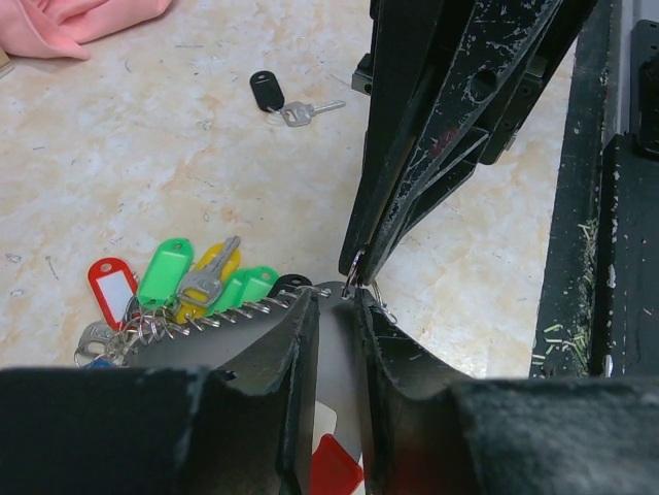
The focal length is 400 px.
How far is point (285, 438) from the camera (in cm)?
6.1
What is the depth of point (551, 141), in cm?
32.4
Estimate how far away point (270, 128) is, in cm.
31.2
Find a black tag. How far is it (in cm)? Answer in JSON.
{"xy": [269, 95], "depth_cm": 32.4}
